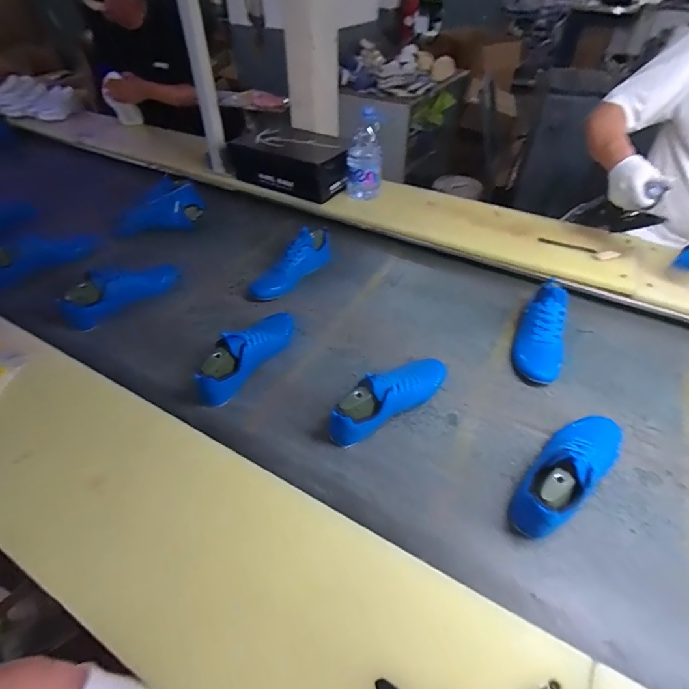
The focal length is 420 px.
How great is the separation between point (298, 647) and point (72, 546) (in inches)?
13.18

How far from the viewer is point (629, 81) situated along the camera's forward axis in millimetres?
1100

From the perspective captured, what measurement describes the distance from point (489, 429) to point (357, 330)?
0.356 meters

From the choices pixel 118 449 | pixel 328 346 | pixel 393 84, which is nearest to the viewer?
pixel 118 449

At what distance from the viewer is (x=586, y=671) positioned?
45.5 cm

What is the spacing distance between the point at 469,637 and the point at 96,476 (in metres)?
0.561

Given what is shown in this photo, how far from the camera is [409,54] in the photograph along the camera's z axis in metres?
2.357

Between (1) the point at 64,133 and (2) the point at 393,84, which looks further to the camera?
(2) the point at 393,84

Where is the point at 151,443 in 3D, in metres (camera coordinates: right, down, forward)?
(-0.310, 0.159, 0.672)

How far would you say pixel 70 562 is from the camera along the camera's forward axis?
1.822 ft

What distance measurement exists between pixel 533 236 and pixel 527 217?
0.098 m

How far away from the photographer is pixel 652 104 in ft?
3.580

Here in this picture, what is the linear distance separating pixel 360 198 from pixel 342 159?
130 millimetres

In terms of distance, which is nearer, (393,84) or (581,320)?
(581,320)

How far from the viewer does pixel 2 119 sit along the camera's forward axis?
6.228 ft

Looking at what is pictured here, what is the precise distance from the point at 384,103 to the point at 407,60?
1.353ft

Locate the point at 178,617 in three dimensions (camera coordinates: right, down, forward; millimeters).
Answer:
(-205, 337, 517)

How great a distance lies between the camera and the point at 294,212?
4.360ft

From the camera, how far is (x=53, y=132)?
6.152 ft

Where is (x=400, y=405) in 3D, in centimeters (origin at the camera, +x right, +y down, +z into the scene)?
(10.1, 11.0, 75.7)

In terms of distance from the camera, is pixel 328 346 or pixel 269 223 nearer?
pixel 328 346

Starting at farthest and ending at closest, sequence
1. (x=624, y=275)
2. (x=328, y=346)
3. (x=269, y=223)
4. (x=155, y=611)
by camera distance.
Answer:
1. (x=269, y=223)
2. (x=624, y=275)
3. (x=328, y=346)
4. (x=155, y=611)

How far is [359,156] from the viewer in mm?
1249
